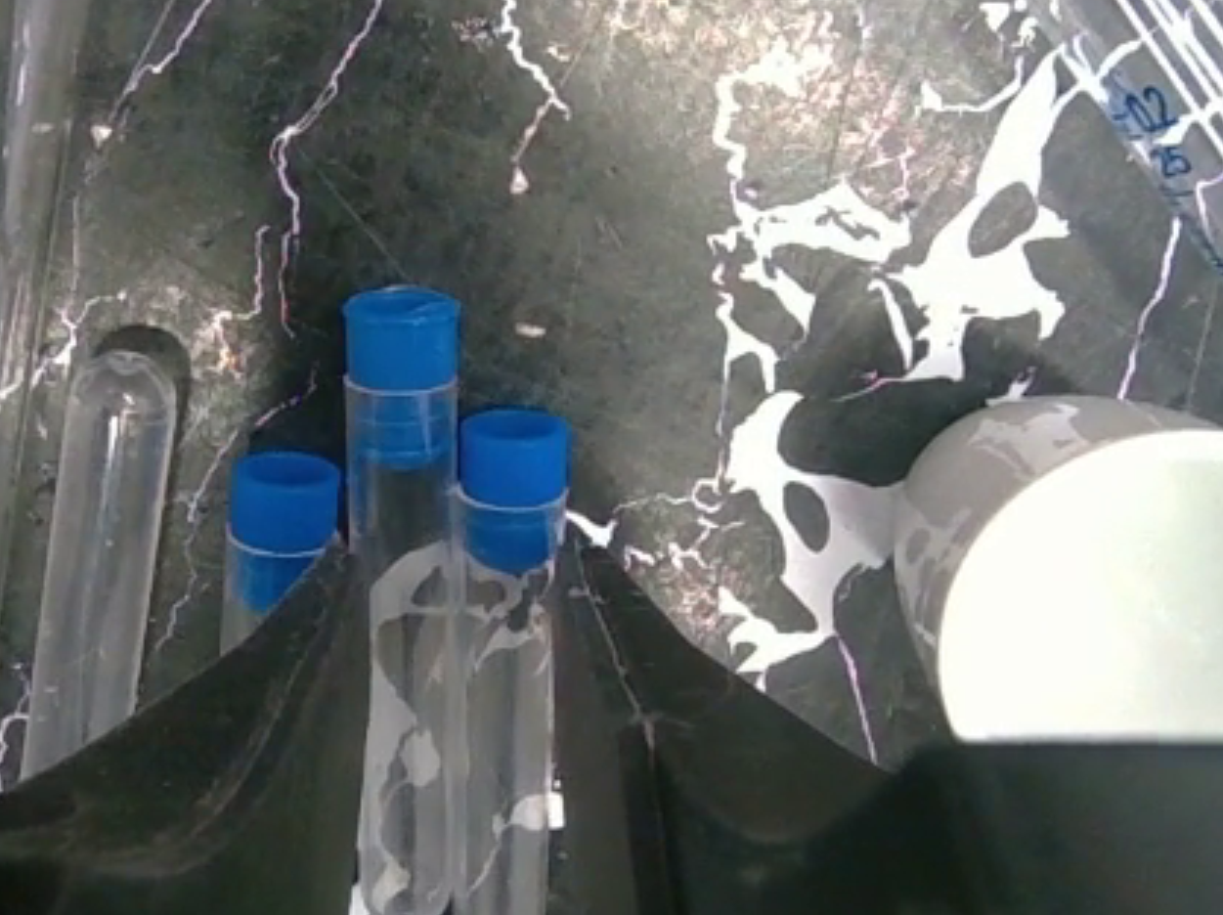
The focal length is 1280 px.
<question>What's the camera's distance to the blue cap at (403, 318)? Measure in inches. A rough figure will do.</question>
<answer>roughly 6 inches</answer>
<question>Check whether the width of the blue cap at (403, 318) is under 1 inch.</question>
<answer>yes</answer>
